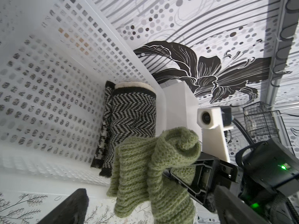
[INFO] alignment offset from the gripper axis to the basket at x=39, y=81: 19.4 centimeters left, then 3.7 centimeters up.
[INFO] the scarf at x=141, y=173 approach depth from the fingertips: 5.6 centimeters.
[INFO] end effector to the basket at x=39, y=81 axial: 17.6 centimeters.
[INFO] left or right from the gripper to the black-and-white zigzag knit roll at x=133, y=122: Left.
